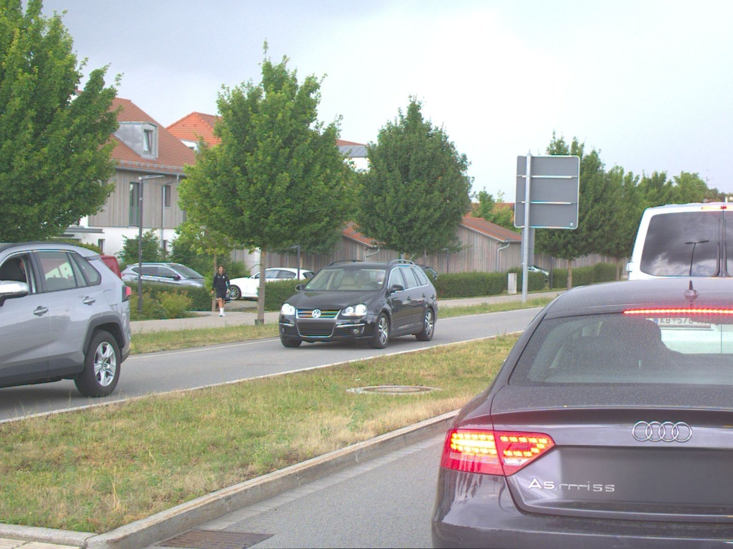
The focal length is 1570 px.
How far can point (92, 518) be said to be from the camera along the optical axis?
8490 mm

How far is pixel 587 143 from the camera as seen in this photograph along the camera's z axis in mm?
73483

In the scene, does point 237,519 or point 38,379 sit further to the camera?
point 38,379

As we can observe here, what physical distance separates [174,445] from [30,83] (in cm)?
1732

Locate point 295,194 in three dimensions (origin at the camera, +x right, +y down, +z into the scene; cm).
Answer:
(-176, -198, 3904)

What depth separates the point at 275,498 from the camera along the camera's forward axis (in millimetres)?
9627

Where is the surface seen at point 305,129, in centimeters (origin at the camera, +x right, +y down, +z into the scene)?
(-154, -362, 3946)

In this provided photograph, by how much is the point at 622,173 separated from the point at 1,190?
49.9m

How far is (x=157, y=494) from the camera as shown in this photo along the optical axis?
31.2 ft

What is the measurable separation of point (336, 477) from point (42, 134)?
18.3m

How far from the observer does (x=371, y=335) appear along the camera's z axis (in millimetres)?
25363

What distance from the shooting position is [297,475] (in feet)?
33.4

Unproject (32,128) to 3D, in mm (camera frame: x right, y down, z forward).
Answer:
(-5937, -2574, 27915)

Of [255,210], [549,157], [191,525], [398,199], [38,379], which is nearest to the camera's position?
[191,525]

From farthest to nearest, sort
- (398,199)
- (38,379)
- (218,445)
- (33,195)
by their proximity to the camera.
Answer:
(398,199), (33,195), (38,379), (218,445)

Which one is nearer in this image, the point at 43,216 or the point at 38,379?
the point at 38,379

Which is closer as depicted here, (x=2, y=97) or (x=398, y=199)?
(x=2, y=97)

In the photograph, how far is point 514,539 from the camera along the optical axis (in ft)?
16.9

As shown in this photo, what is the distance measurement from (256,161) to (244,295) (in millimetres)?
18786

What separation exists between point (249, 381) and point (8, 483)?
9.20 metres

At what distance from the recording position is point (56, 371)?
15.6 metres

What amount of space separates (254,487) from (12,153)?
61.3 feet

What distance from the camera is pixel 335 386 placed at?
17.5m
